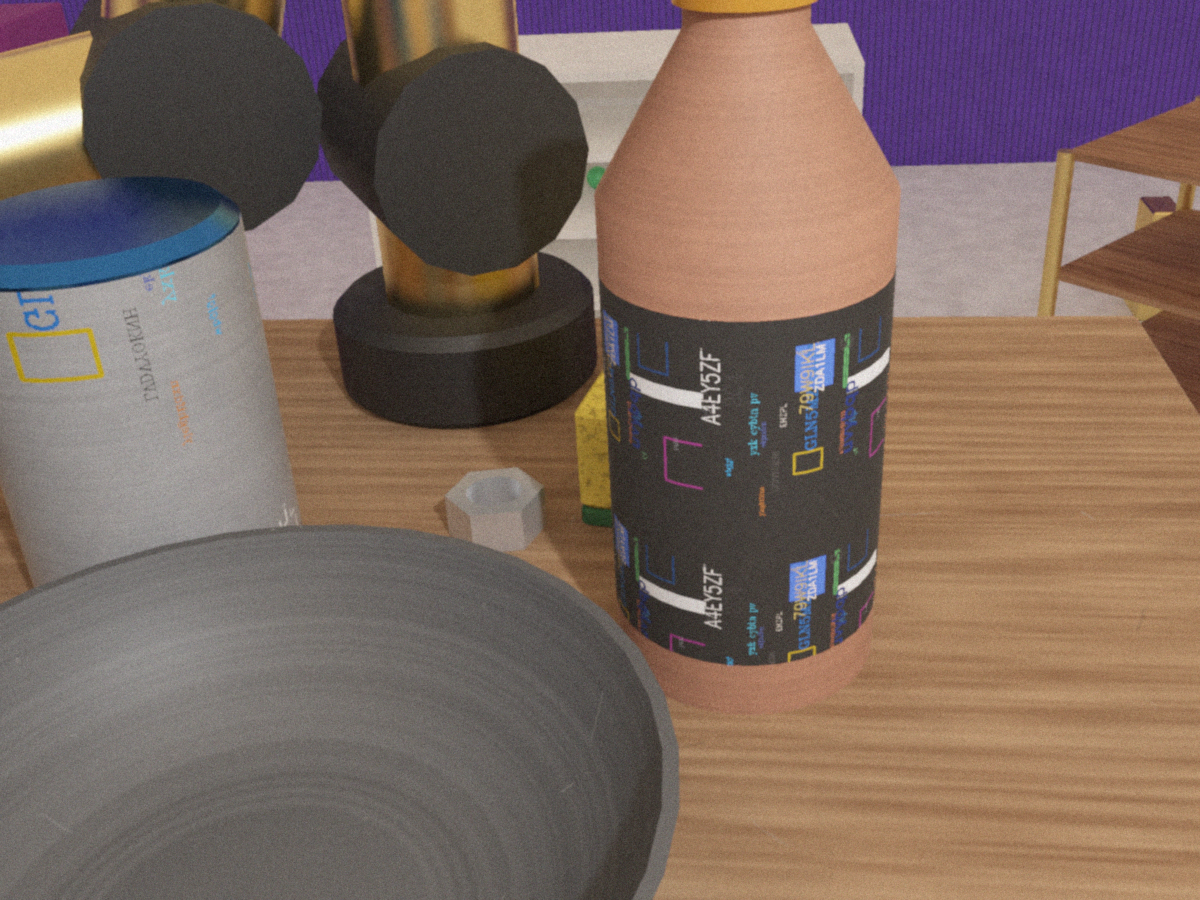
1. Which one's further back, the nut seen at <499, 520> or the can seen at <133, 374>? Tell me briefly.
Farther: the nut
2. What's the depth to pixel <258, 280>? Report lengths in millimetres. Roughly is fine. Tell me briefly.
3224 mm, roughly.
3. Estimate how far from the lens pixel <107, 844> is. Report lengths in millimetres. Roughly is fine. Tell me briefly.
271 mm, roughly.
4. For pixel <274, 225> and pixel <874, 473>, whose distance to the camera is larger? Tell me briefly.
pixel <274, 225>
5. Is pixel <169, 606> located more distant from the camera compared to pixel <575, 293>?
no
6. How far is the can seen at <133, 374> located from the nut seen at <499, 520>? Report lengths in millimetres. Roughly is fine. Tell me briefly.
About 112 mm, straight-line.
7. Report the point-to-point distance between pixel <274, 225> and pixel <258, 280>. Report lengths in millimetres. Roughly is fine. Tell me briefly.
Around 434 mm, point to point.
